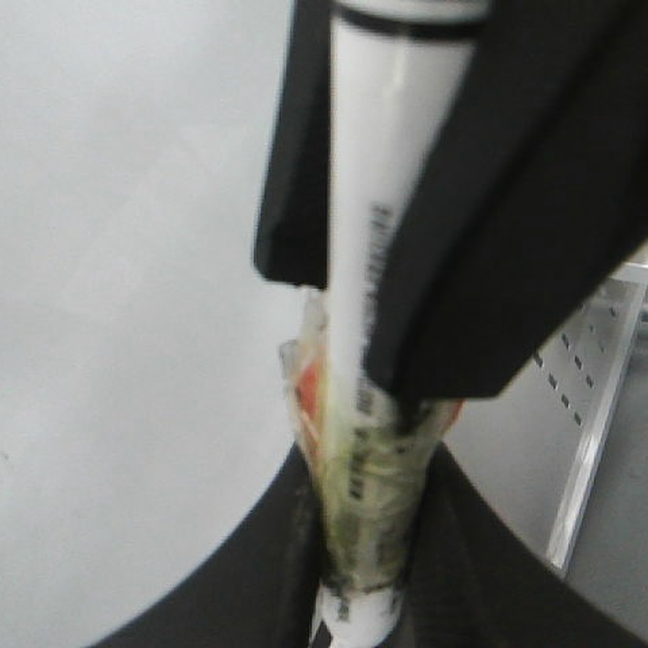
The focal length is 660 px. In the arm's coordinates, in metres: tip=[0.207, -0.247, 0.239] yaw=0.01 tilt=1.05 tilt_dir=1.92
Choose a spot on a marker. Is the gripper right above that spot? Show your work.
Marker: at (402, 53)
Going straight down, the gripper lands at: (369, 486)
Offset right in the image ≈ 0.040 m
Offset up in the image ≈ 0.010 m
Image right, in the arm's axes = (cos(yaw), sin(yaw)) = (cos(0.01), sin(0.01)) = (1.000, 0.010)
Image up, in the arm's axes = (-sin(yaw), cos(yaw)) = (-0.010, 1.000)
Move = offset right * image right + offset up * image up = 0.040 * (1.000, 0.010) + 0.010 * (-0.010, 1.000) = (0.040, 0.010) m
Target = tip + move = (0.207, -0.247) + (0.040, 0.010) = (0.247, -0.237) m
Length of the move = sqrt(0.040^2 + 0.010^2) = 0.041 m
Lined up (within 0.02 m)? 0.041 >= 0.02, so no
